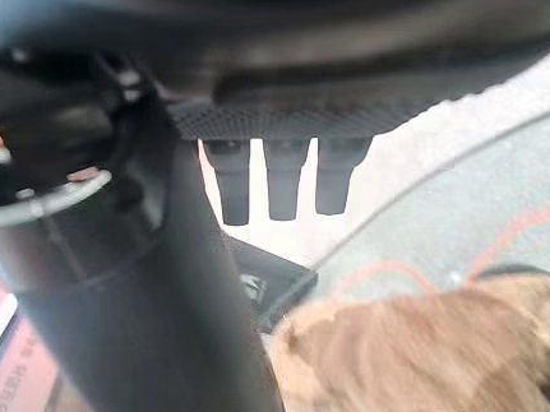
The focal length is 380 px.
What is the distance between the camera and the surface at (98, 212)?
Its depth is about 54 mm.
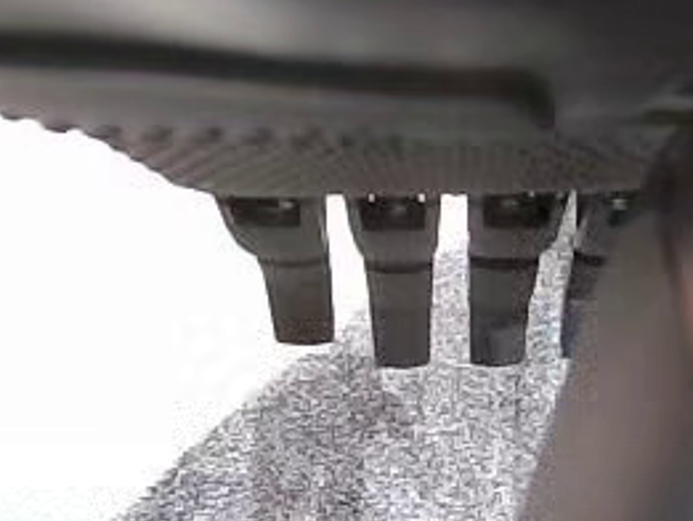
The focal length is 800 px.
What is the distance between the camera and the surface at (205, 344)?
Its depth is about 618 mm.
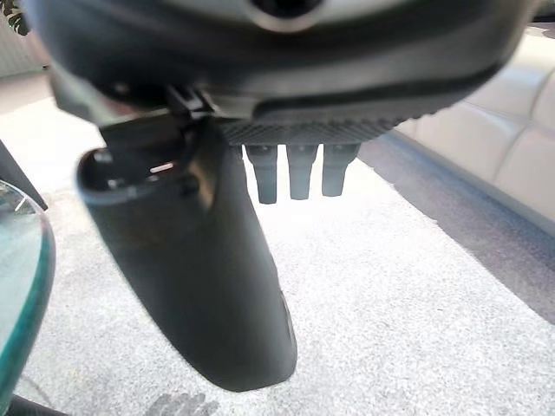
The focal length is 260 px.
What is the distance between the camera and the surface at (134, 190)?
Its depth is about 54 mm.
